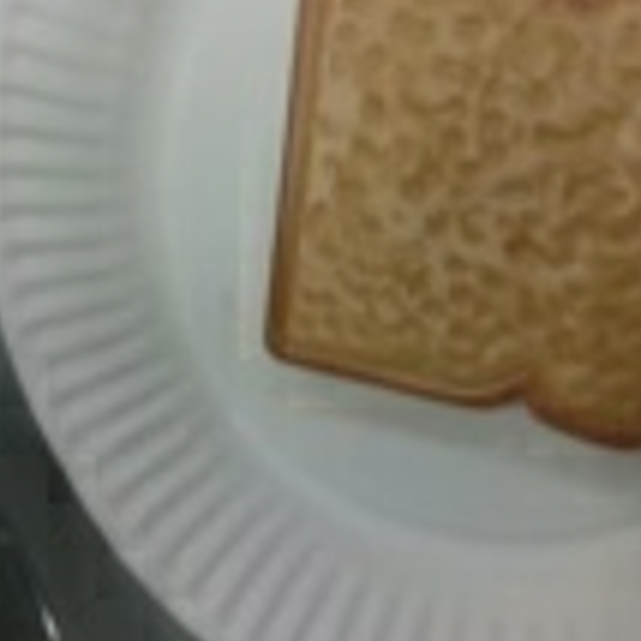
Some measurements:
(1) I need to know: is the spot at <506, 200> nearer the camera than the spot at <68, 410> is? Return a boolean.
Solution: True
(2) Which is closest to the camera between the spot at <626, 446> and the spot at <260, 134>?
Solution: spot at <626, 446>
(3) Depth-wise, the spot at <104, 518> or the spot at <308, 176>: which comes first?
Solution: spot at <308, 176>
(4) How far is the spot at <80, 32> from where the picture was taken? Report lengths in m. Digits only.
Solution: 0.204
